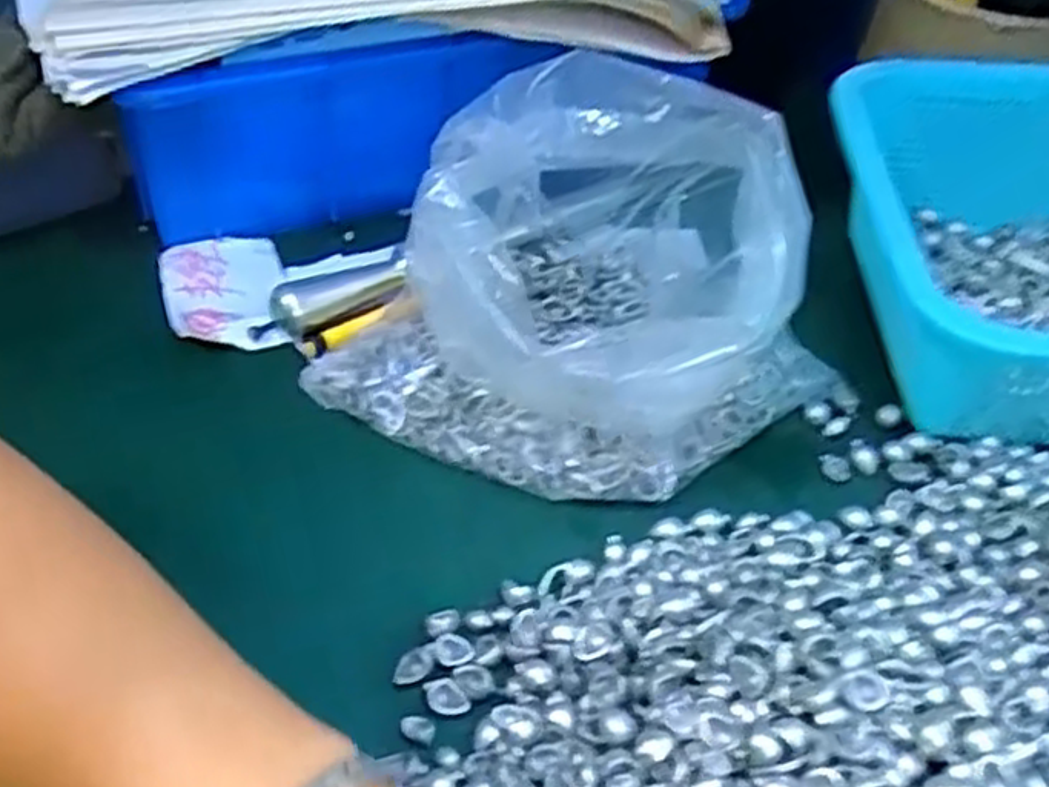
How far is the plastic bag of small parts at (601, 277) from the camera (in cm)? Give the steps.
Edge pixels: (299, 380), (838, 380)
Actual span ≈ 19.7 cm
Span in pixels = 838 - 299 = 539 px
Focal length ≈ 1050 px
Distance = focal length × actual span / span in pixels = 1050 × 19.7 / 539 = 38.4 cm
